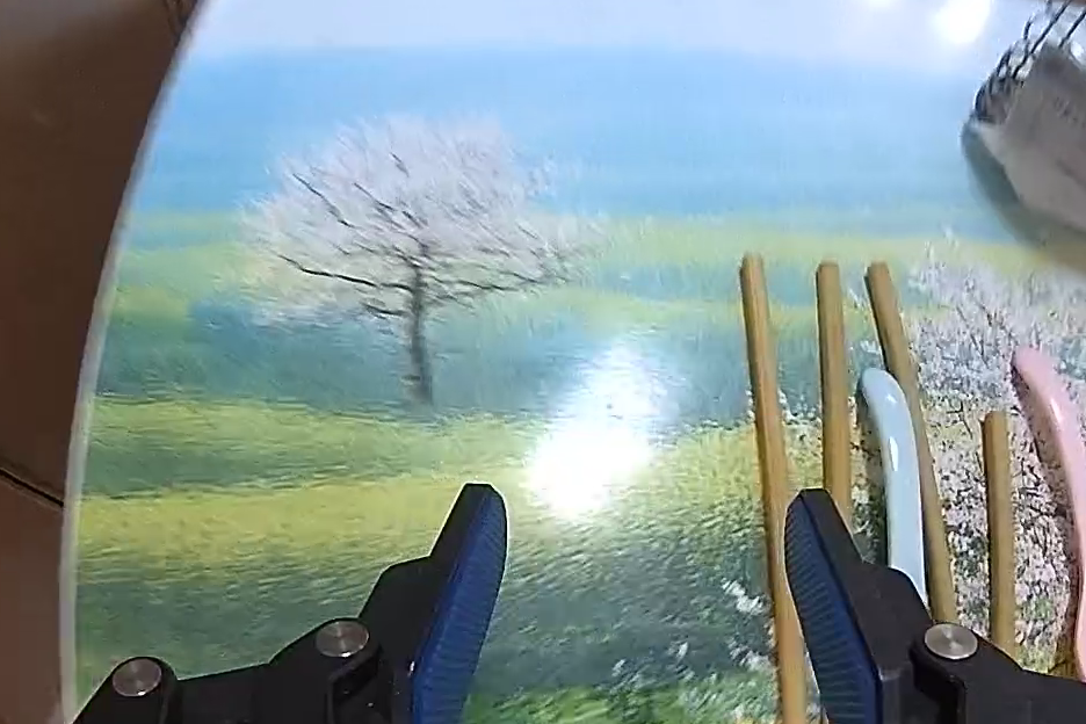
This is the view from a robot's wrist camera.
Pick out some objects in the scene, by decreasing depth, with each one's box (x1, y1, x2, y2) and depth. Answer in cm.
wooden chopstick: [866, 261, 957, 622], 24.2 cm
wooden chopstick: [980, 408, 1018, 658], 23.1 cm

